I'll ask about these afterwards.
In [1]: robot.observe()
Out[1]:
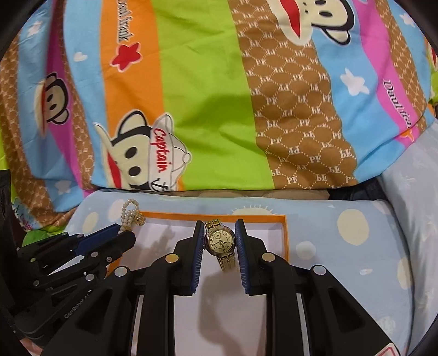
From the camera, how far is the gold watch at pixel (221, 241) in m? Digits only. 0.111
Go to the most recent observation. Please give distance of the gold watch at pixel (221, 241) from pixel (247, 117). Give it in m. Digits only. 0.206
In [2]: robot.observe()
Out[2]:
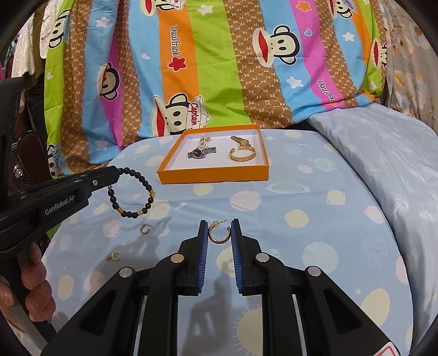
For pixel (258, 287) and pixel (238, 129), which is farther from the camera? pixel (238, 129)
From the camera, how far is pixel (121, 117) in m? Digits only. 0.592
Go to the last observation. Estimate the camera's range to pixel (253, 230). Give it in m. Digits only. 0.220
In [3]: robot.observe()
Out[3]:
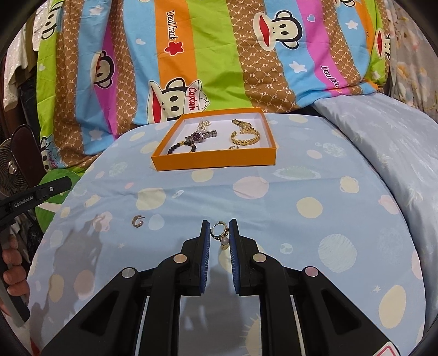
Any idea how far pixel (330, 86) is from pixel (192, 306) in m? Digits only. 0.654
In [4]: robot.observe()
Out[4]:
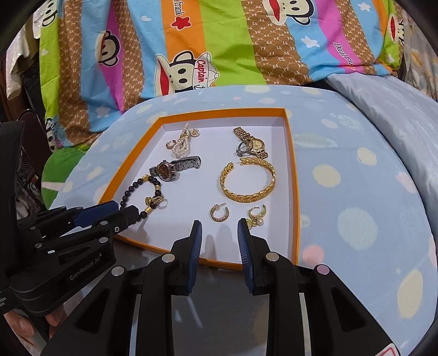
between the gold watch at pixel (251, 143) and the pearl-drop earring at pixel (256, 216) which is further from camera gold watch
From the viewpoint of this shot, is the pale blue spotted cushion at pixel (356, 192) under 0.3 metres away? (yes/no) yes
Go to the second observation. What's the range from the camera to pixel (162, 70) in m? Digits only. 0.493
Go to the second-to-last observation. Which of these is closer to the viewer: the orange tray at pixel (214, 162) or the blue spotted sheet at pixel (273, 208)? blue spotted sheet
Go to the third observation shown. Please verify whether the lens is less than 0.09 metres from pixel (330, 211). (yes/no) no
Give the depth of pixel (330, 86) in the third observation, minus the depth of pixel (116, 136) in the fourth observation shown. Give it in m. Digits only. 0.071
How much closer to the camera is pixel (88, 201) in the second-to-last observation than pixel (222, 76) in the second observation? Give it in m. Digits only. 0.242
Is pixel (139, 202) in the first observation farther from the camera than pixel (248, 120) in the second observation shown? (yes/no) no
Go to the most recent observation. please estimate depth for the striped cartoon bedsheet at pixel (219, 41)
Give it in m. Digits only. 0.394
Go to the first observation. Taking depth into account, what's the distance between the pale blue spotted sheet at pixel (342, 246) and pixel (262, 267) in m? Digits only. 0.150
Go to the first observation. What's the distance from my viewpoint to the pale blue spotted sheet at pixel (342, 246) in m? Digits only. 0.152
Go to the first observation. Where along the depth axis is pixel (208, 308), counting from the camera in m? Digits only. 0.144
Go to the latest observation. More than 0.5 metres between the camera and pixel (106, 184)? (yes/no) no
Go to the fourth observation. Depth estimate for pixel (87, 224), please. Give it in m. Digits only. 0.126
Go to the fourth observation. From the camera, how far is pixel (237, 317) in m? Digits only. 0.099
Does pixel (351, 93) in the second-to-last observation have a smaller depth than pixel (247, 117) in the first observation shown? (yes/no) no
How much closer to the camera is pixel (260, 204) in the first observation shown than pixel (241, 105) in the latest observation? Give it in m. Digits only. 0.085
